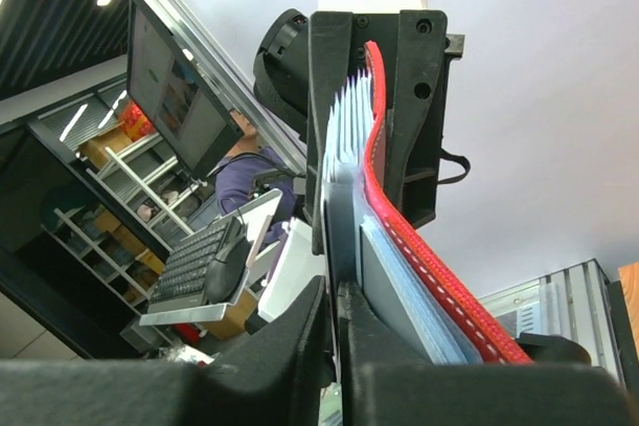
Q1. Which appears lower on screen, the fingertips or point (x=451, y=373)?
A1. point (x=451, y=373)

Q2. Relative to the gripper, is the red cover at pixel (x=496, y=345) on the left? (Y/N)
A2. N

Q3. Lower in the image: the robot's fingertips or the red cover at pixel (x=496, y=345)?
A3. the red cover at pixel (x=496, y=345)

